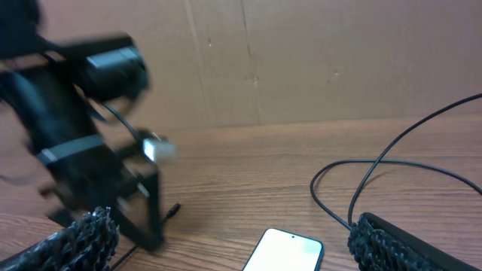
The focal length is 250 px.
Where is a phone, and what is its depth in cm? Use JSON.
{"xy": [287, 251], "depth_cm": 27.8}
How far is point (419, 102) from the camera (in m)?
0.50
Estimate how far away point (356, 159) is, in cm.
41.6
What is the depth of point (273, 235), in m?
0.30
